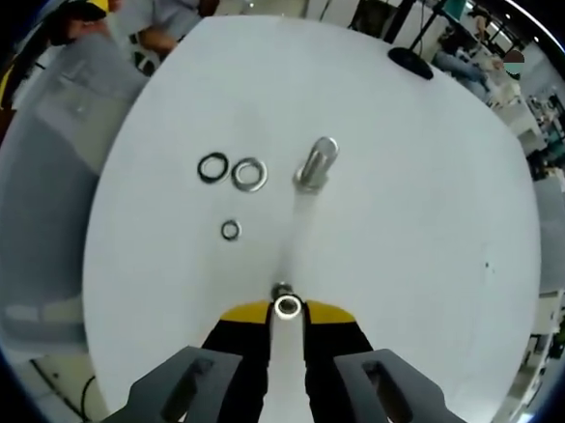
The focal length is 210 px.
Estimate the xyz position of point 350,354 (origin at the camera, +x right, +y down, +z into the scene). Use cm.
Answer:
(2.5, 5.4, 6.0)

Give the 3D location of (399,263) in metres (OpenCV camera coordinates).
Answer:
(0.125, 0.055, 0.188)

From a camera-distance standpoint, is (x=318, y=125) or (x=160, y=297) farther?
(x=318, y=125)

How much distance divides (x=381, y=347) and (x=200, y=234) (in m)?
0.22

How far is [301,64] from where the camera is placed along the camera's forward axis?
24.7 cm

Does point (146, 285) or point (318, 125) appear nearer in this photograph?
point (146, 285)

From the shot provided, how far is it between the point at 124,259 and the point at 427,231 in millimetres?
345

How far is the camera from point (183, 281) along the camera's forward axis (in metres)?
0.17

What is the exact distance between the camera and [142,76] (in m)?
0.22

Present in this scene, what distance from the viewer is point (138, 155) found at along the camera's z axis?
0.20 m

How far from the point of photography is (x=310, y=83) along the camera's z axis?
237 millimetres

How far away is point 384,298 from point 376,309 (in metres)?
0.01

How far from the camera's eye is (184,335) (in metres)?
0.15

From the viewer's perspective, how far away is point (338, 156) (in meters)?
0.21

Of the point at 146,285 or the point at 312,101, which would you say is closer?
the point at 146,285

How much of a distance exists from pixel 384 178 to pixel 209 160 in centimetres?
19.3

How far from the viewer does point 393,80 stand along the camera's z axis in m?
0.26
